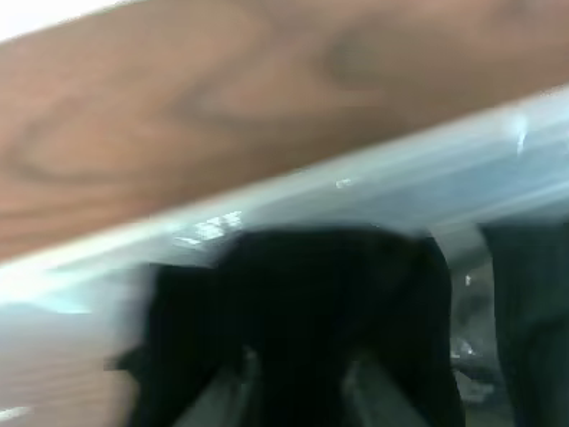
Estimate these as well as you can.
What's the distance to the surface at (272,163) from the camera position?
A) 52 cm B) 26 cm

B)

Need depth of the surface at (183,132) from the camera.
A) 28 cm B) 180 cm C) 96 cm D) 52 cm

A)

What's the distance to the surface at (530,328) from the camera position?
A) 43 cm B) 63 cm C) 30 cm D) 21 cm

D)

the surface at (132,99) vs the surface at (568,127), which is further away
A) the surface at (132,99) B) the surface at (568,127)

A)

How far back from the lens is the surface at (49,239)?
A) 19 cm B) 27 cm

B)

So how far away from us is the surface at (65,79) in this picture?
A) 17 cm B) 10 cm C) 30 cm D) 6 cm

C)

